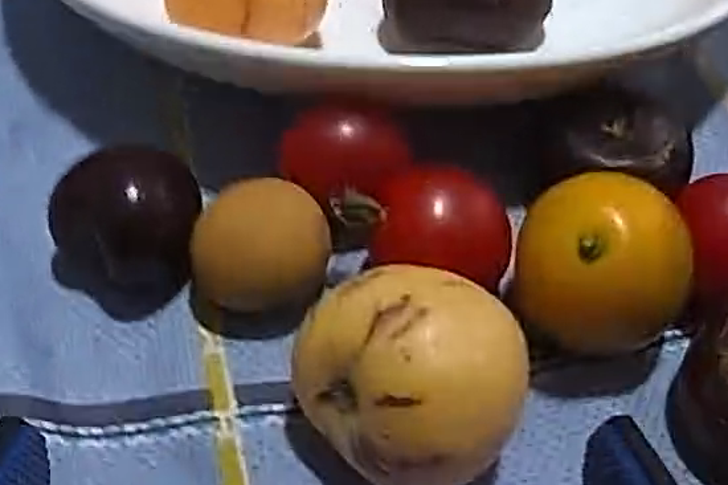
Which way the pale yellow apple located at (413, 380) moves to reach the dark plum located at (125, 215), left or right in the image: left.
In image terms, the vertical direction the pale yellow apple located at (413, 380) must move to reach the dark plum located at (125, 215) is up.
